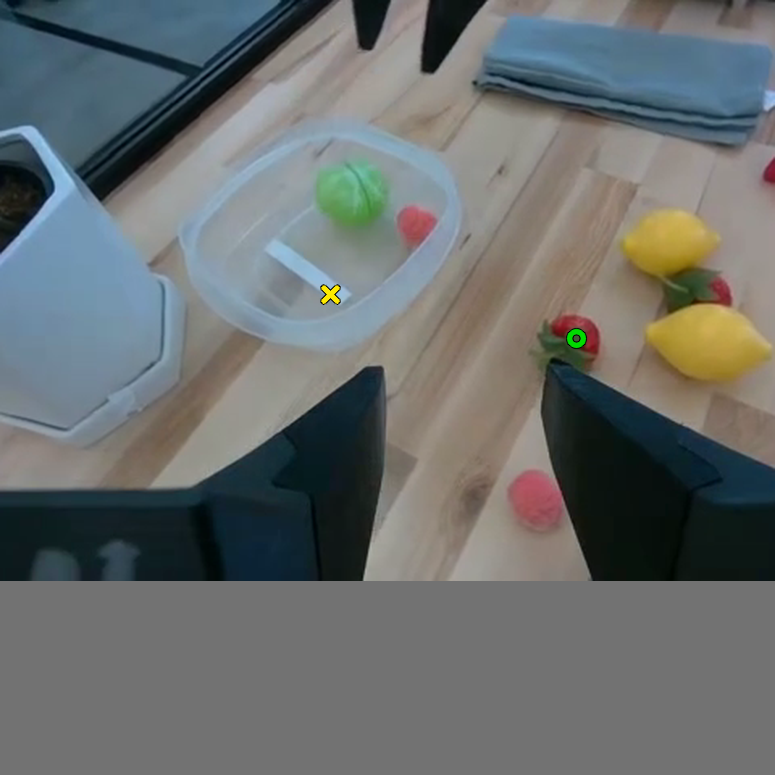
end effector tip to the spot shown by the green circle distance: 20.4 cm
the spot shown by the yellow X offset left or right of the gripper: left 6.8 cm
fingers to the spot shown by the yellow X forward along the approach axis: 24.5 cm
